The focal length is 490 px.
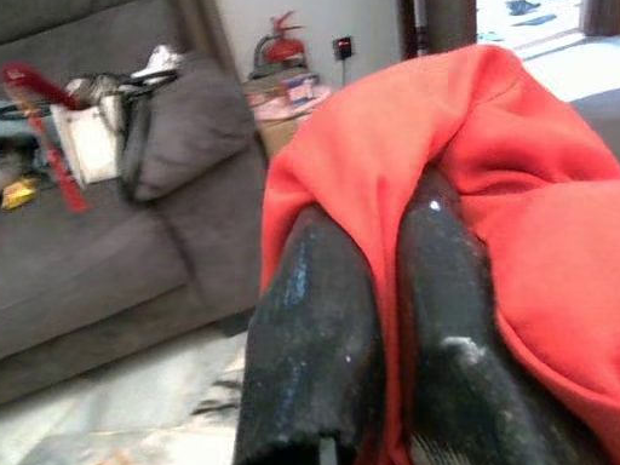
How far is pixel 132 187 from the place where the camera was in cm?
90.0

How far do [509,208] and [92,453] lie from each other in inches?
44.81

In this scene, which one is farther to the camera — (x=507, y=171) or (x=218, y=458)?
(x=218, y=458)

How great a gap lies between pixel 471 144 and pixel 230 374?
1.077 meters

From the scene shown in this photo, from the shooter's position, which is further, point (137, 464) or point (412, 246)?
point (137, 464)

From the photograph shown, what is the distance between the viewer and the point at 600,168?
90 mm

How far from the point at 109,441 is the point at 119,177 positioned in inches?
21.51

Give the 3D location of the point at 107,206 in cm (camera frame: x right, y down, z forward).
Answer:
(-39.5, -5.1, 95.1)

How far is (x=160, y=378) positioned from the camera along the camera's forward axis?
3.690 ft

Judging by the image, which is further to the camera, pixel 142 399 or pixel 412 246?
pixel 142 399

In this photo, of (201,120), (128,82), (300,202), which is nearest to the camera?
(300,202)

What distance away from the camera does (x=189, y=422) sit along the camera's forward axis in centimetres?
101.7

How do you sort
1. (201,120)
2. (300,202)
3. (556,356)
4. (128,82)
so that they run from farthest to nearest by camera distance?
(128,82) > (201,120) > (300,202) > (556,356)

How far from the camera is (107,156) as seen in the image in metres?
1.005

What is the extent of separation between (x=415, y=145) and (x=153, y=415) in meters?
1.105

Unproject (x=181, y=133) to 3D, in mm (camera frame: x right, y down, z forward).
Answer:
(-234, -179, 881)

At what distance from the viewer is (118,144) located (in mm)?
994

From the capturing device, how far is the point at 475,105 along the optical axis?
92 millimetres

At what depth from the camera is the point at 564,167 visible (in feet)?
0.291

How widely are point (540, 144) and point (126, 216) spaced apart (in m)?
0.936

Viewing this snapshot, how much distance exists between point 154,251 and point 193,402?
1.133ft

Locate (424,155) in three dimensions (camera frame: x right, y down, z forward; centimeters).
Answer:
(1.8, -1.3, 7.9)

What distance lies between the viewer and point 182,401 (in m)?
1.062
